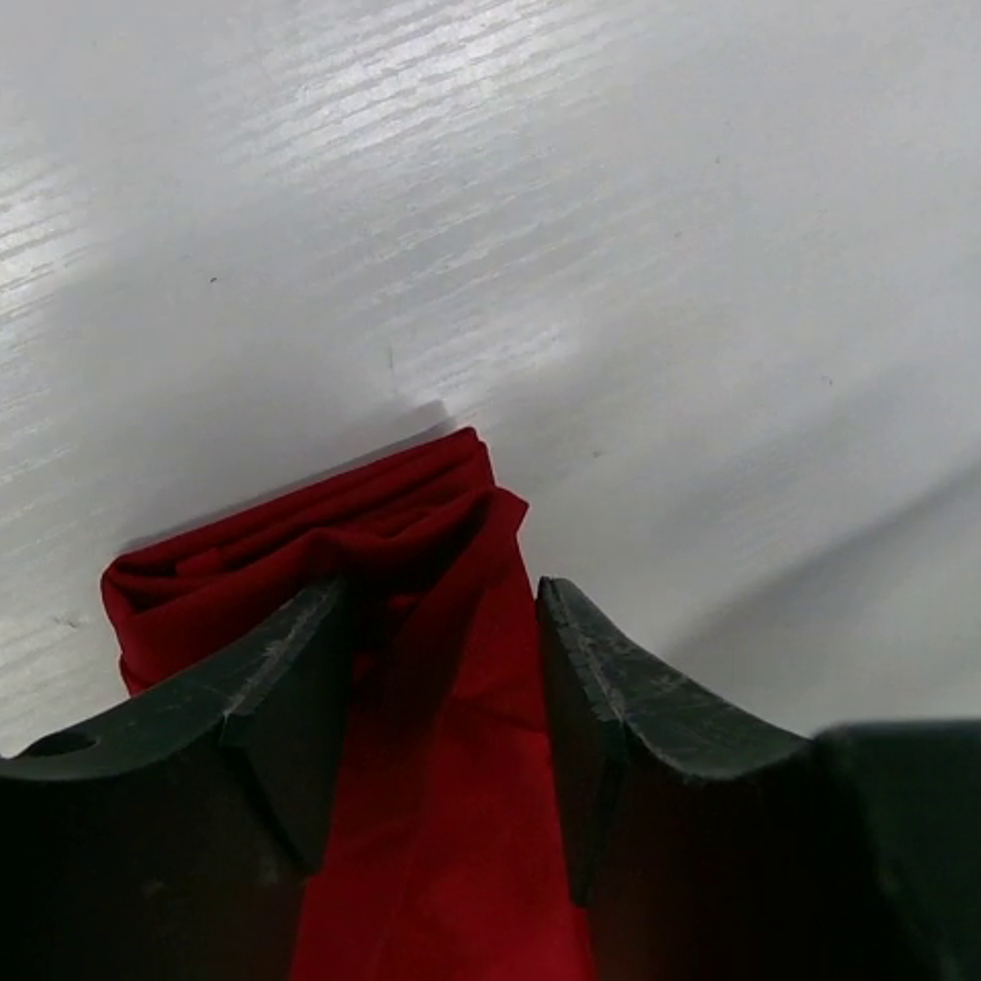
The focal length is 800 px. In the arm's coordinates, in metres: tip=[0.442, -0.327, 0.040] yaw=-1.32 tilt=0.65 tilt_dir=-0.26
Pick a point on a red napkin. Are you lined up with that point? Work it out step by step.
Red napkin: pixel (440, 888)
Where the gripper would land if lowered straight down: (440, 583)
Gap right in the image ≈ -0.001 m
Gap up in the image ≈ -0.076 m
Image right, in the arm's axes = (cos(yaw), sin(yaw)) = (cos(-1.32), sin(-1.32)) = (0.248, -0.969)
Image up, in the arm's axes = (-sin(yaw), cos(yaw)) = (0.969, 0.248)
Move = gap right × image right + gap up × image up = -0.001 × (0.248, -0.969) + (-0.076) × (0.969, 0.248) = (-0.074, -0.018) m
Goal = tip + move = (0.442, -0.327) + (-0.074, -0.018) = (0.368, -0.345) m
Distance to move = √((-0.074)² + (-0.018)²) = 0.076 m
Lined up (within 0.02 m)? 0.076 ≥ 0.02, so no
